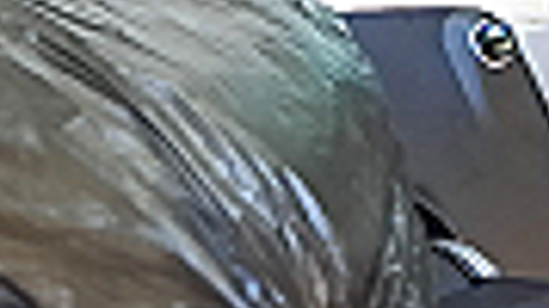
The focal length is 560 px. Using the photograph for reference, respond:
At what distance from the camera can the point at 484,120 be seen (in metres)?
0.624

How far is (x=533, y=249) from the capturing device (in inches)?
23.55

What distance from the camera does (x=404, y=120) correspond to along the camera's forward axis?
0.580 metres

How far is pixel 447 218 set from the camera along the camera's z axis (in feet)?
1.801

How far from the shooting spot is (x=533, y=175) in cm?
62.9

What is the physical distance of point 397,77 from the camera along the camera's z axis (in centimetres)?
59.5

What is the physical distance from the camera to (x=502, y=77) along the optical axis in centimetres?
65.2

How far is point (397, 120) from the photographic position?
57.1cm
